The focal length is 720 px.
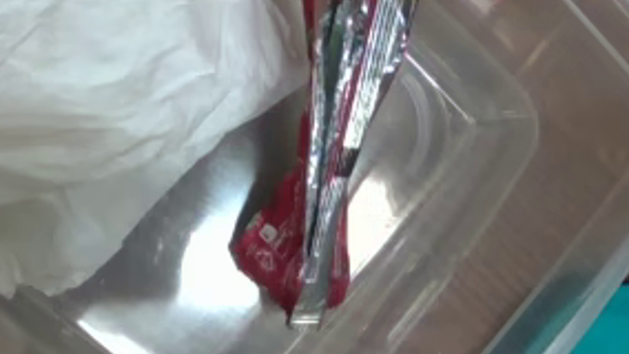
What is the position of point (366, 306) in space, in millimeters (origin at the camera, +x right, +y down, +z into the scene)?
(19, 51, 290)

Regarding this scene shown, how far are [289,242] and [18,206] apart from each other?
0.090 m

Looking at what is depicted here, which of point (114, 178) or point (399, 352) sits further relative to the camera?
point (399, 352)

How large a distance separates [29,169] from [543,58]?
0.171 metres

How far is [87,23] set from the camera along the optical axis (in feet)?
0.714

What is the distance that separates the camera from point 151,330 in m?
0.264

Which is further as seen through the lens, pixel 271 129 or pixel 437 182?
pixel 437 182

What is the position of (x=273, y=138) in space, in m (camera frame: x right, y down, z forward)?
(-0.016, -0.014, 0.273)

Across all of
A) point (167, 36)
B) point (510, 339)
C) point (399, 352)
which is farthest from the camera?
point (399, 352)

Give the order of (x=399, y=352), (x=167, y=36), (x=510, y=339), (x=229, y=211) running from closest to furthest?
(x=510, y=339), (x=167, y=36), (x=229, y=211), (x=399, y=352)

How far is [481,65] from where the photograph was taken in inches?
11.47

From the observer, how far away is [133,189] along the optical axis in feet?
0.770

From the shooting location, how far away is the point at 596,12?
202 mm

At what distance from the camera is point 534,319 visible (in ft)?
0.662

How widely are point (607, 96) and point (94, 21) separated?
158mm

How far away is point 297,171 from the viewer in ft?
0.778

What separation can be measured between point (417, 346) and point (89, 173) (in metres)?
0.152

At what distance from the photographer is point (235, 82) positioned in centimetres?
23.9

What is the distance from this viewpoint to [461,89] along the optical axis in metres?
0.293

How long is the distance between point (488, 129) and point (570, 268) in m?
0.104

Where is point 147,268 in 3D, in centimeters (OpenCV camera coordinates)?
(-6.2, 3.4, 26.2)

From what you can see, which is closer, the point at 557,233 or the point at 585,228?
the point at 585,228

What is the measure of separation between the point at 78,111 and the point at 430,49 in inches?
5.49
